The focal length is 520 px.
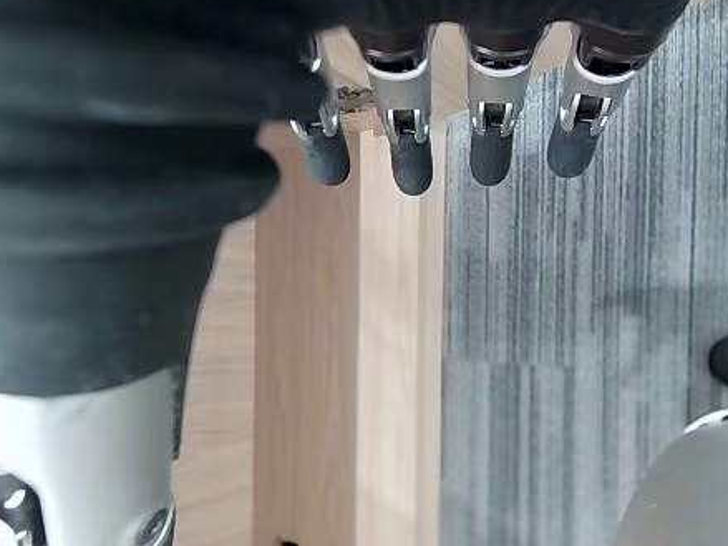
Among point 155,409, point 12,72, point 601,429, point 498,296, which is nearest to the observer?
point 12,72

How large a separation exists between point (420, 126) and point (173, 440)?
0.391 ft

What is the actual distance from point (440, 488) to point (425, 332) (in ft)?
0.756

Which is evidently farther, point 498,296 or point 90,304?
point 498,296

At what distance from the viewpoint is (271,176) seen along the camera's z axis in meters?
0.063

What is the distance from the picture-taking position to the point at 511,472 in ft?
2.249

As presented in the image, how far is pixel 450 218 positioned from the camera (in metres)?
0.776

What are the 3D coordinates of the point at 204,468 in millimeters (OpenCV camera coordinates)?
(-251, 309, 832)

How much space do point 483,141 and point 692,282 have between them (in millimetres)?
516

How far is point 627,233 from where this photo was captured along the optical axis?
618 mm

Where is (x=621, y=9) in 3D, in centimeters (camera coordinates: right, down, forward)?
(3.8, -3.8, 7.7)

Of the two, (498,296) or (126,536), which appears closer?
(126,536)

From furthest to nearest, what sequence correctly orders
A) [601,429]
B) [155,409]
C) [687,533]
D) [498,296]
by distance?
[498,296], [601,429], [687,533], [155,409]

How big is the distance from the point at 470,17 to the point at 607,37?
4.4 centimetres

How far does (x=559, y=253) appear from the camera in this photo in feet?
2.189

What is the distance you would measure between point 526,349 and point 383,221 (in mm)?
269

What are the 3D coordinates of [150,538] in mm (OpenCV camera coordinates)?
(-28, 35, 69)

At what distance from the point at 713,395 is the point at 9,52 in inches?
26.31

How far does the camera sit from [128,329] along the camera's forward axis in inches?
2.23

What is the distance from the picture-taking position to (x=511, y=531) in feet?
2.229

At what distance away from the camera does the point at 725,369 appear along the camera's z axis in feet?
1.764

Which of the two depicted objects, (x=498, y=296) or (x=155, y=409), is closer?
(x=155, y=409)

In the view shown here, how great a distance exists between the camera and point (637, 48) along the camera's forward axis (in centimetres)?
10.6
